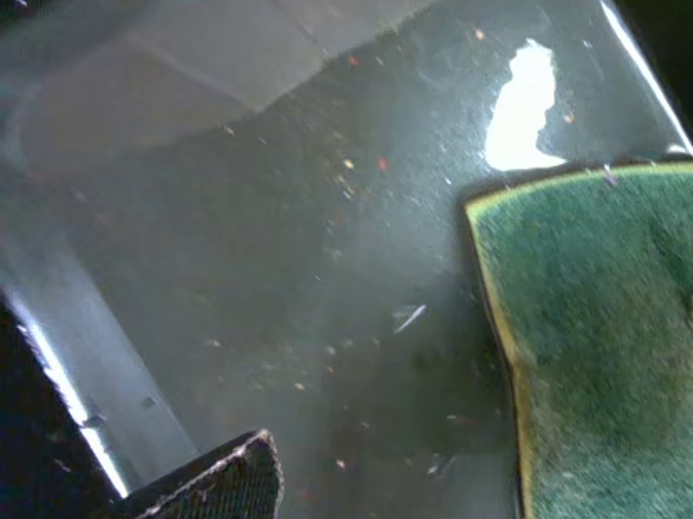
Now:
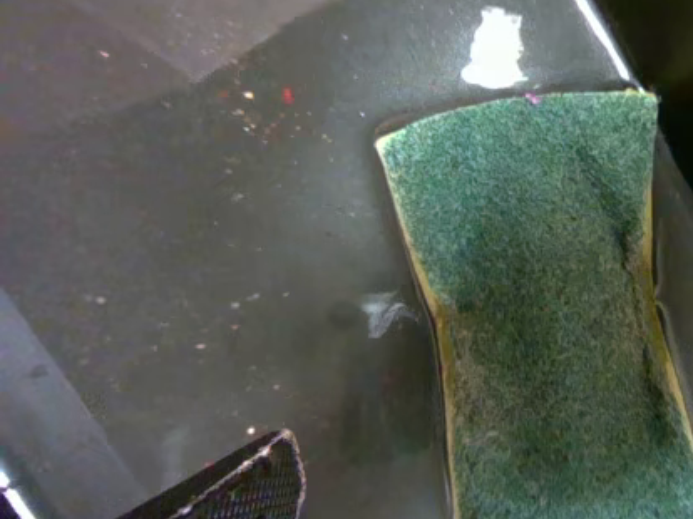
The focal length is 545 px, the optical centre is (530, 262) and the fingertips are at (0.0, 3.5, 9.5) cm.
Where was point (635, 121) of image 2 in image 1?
out of view
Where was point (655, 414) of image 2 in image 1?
out of view
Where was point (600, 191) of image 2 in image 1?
[669, 260]
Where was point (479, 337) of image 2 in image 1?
[556, 387]
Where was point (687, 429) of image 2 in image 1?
out of view
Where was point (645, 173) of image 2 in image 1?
out of view
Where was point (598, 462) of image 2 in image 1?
[665, 505]
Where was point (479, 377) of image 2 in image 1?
[556, 424]
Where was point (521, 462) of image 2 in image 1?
[594, 503]
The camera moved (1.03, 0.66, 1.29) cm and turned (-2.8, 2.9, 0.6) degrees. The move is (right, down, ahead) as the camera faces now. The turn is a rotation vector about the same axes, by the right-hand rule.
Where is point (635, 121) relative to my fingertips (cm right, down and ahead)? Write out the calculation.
Same point in image 1: out of view, so can't triangulate
Depth ≈ 9.9 cm
Right of the camera = (x - centre x) × depth / focal length = (635 - 530) × 9.9 / 545 = 1.9 cm
Down from the camera = (y - centre y) × depth / focal length = (121 - 262) × 9.9 / 545 = -2.6 cm
Offset = (right, down, depth) - fingertips = (1.9, -2.6, 9.9) - (0.0, 3.5, 9.5) = (1.9, -6.1, 0.4) cm
Would the fingertips close on that exact spot? no
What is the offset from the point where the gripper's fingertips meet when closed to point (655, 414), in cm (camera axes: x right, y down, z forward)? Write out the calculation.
Same point in image 1: out of view, so can't triangulate
Depth ≈ 10.5 cm
Right of the camera = (x - centre x) × depth / focal length = (655 - 530) × 10.5 / 545 = 2.4 cm
Down from the camera = (y - centre y) × depth / focal length = (414 - 262) × 10.5 / 545 = 2.9 cm
Offset = (right, down, depth) - fingertips = (2.4, 2.9, 10.5) - (0.0, 3.5, 9.5) = (2.4, -0.6, 1.0) cm
Would the fingertips close on that exact spot? maybe
